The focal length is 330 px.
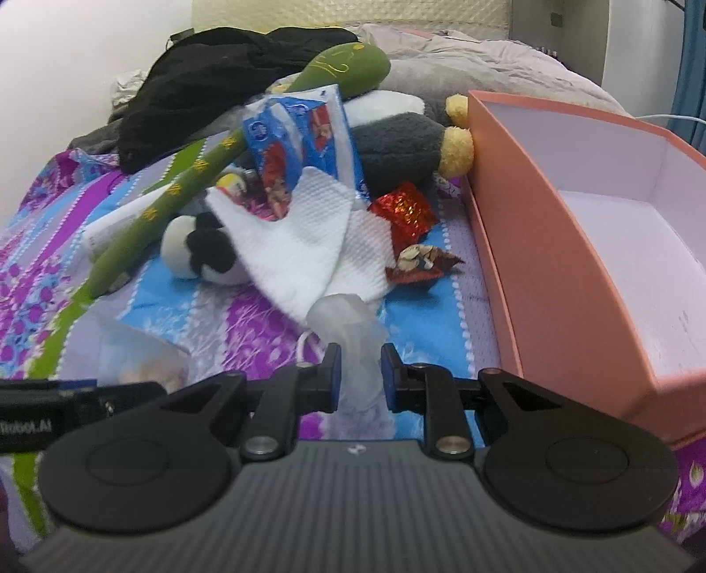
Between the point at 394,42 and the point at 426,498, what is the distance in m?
1.111

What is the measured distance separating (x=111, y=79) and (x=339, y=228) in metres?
1.976

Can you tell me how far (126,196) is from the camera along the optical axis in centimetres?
41.6

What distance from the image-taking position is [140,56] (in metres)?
1.285

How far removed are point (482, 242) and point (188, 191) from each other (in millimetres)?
290

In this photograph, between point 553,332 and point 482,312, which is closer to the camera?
point 553,332

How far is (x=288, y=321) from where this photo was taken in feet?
0.768

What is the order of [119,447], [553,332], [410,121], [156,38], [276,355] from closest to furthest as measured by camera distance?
[119,447], [553,332], [276,355], [410,121], [156,38]

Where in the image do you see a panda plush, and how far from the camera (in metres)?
(199, 251), 0.240 metres

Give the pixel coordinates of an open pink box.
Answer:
(596,247)

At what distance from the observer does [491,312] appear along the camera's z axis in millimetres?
227

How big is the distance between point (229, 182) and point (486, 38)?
6.199 feet

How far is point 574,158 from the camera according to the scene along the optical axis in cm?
32.3

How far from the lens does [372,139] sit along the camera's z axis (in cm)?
28.9

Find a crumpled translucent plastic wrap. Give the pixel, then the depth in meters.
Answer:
(353,335), 0.148 meters

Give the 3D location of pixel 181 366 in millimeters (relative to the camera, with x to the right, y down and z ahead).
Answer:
(-106, 56, 170)

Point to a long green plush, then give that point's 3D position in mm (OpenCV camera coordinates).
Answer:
(194, 176), at (-171, -101, 301)

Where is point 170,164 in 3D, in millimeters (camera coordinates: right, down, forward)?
(-323, -187, 473)

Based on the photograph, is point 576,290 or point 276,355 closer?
point 576,290

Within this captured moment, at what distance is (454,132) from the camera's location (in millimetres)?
279

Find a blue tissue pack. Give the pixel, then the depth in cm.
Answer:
[300, 146], 25.9 cm

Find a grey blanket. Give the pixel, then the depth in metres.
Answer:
(486, 66), 0.541 metres

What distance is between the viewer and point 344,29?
0.793m
